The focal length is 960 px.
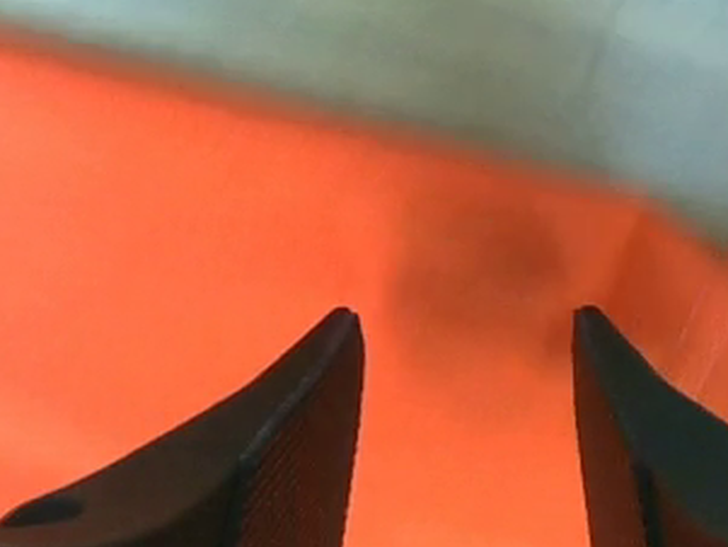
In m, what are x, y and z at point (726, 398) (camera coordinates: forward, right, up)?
(0.159, 0.062, -0.022)

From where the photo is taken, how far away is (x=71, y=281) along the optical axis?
0.171m

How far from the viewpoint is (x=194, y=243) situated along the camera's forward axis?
16.5 cm

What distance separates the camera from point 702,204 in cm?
15.6

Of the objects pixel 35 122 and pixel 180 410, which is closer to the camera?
pixel 35 122

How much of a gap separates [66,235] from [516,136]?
3.01 inches

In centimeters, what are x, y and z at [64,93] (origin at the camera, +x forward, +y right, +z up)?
(15.4, -4.6, 2.8)

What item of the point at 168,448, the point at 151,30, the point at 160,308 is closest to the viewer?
the point at 168,448

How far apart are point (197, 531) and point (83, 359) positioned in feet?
0.360

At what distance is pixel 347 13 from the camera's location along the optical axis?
14.5 centimetres

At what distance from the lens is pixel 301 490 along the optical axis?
10.5 cm

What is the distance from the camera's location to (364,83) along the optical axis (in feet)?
0.493

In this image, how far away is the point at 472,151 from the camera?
0.154m

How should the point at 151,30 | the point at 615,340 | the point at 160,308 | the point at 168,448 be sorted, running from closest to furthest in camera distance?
the point at 168,448 → the point at 615,340 → the point at 151,30 → the point at 160,308

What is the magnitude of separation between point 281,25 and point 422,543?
0.331ft

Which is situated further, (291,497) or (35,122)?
(35,122)

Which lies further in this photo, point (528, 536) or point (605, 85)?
point (528, 536)

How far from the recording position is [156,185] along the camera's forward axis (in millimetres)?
160

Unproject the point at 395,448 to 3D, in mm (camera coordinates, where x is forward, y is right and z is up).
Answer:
(178, 6, -32)

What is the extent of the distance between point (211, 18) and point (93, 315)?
0.190ft

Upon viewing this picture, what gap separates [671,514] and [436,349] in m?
0.096

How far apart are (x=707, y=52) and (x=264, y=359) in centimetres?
9.2

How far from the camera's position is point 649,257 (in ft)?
0.513
